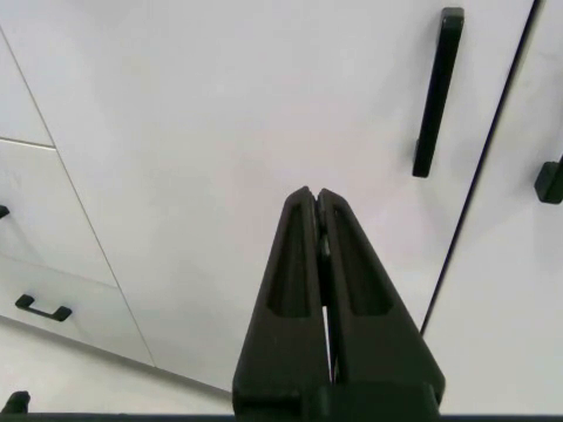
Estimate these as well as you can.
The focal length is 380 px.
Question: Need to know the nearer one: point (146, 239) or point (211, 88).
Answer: point (211, 88)

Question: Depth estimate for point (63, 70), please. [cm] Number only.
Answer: 29.4

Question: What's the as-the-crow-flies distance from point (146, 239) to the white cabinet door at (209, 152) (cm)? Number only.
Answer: 14.8

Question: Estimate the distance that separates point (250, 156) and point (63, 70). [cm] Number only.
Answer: 16.0

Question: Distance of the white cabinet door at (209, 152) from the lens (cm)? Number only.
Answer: 29.6

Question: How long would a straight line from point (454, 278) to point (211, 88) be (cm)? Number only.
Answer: 23.1

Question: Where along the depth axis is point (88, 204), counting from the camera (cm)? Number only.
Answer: 38.9

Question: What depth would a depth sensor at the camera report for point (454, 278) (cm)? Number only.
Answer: 29.3

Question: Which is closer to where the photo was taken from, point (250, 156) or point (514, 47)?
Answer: point (514, 47)

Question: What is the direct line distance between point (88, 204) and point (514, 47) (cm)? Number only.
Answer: 38.1

